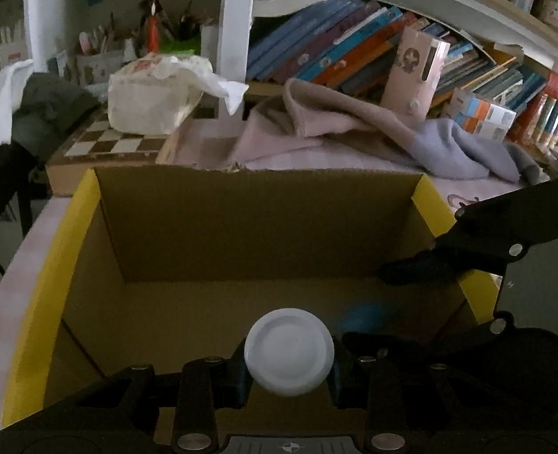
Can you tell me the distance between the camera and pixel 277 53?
0.53 metres

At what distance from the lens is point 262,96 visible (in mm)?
517

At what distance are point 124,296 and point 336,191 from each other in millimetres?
190

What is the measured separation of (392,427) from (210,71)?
444 mm

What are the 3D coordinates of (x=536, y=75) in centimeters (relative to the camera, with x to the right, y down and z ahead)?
(57.8, -37.4, 52.7)

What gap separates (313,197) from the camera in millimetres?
226

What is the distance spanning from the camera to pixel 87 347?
0.533 ft

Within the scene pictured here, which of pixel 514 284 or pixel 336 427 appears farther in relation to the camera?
pixel 336 427

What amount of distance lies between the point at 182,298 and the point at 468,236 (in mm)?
218

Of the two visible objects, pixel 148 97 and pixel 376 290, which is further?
pixel 148 97

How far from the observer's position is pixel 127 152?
33.6 centimetres

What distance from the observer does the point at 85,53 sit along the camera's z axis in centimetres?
54.5

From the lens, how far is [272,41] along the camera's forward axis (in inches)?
20.49

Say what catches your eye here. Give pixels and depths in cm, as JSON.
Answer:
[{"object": "open cardboard box", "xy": [256, 221], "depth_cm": 23.6}]

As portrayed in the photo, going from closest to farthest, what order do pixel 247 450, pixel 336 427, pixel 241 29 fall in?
pixel 247 450, pixel 336 427, pixel 241 29

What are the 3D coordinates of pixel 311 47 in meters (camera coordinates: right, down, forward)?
(0.053, -0.323, 0.527)

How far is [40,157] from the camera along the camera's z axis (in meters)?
0.41

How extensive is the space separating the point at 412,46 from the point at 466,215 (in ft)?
1.38
